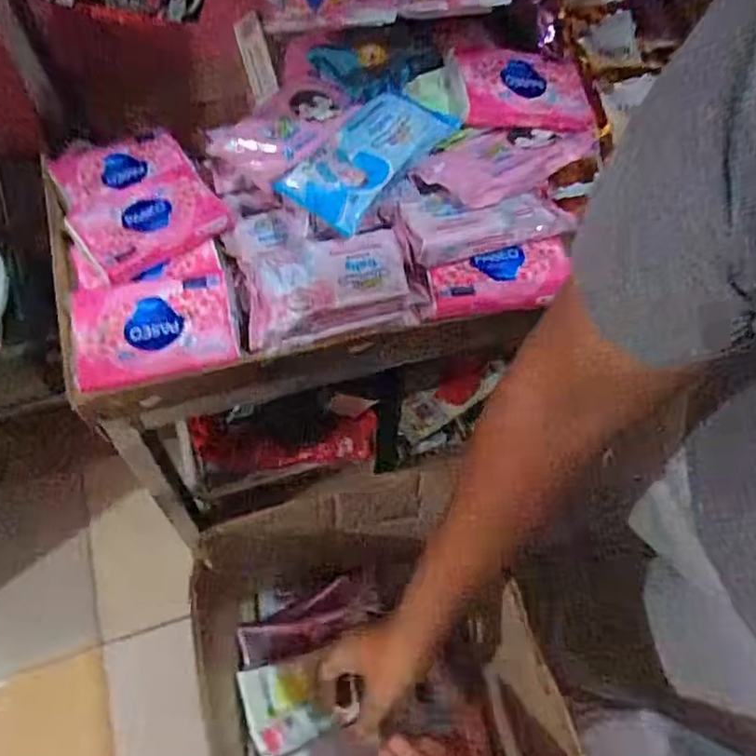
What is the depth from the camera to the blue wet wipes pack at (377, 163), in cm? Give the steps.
Edge pixels: (309, 214), (421, 103)
Real span across the view ≈ 17.6 cm
Span in pixels = √((421 − 309)² + (214 − 103)²) = 158 px
Focal length ≈ 630 px
Distance = focal length × real span / span in pixels = 630 × 17.6 / 158 = 70.2 cm
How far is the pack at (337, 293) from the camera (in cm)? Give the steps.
Edge pixels: (247, 313), (407, 272)
Real span across the view ≈ 17.4 cm
Span in pixels = √((407 − 247)² + (313 − 272)²) = 165 px
Distance = focal length × real span / span in pixels = 630 × 17.4 / 165 = 66.4 cm
